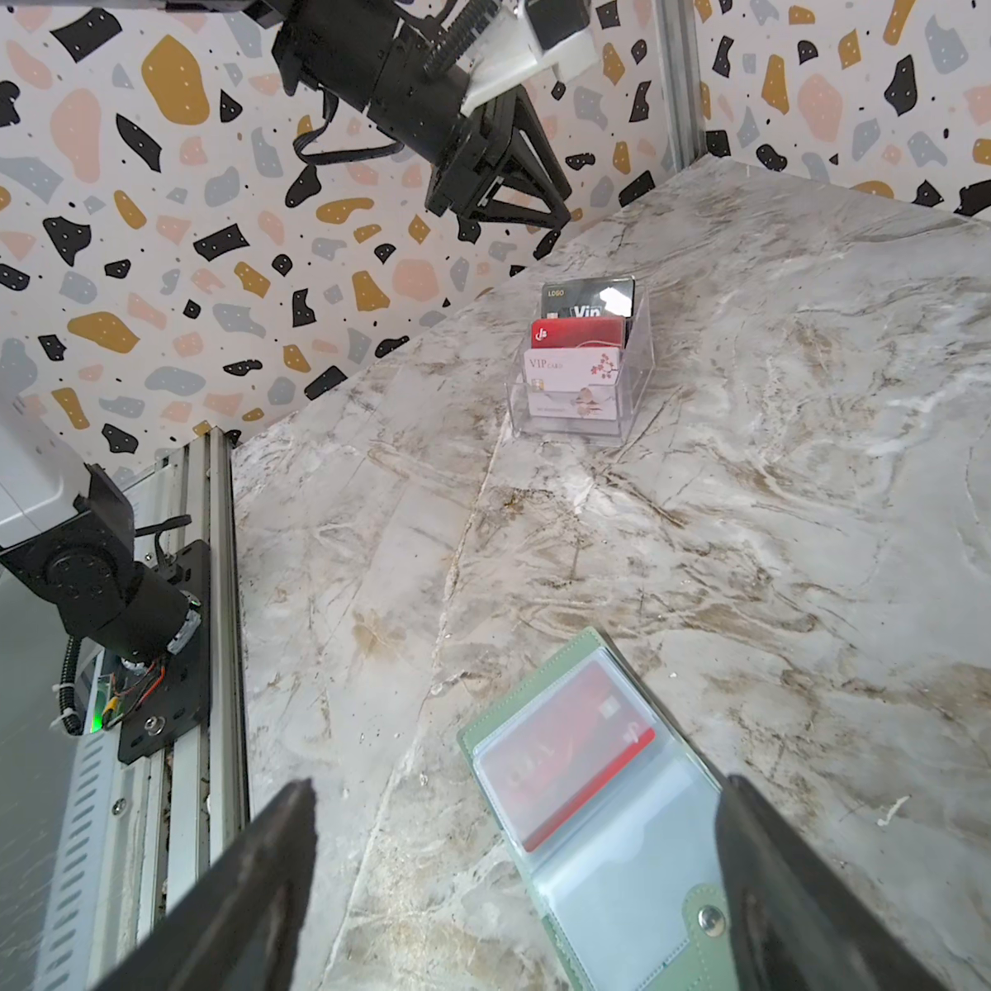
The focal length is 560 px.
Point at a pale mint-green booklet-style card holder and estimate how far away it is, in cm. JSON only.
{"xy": [602, 793], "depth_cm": 28.0}
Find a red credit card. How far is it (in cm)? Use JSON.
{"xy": [574, 332], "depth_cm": 47.1}
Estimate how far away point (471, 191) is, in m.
0.384
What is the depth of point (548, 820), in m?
0.280
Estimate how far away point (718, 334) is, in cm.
49.1
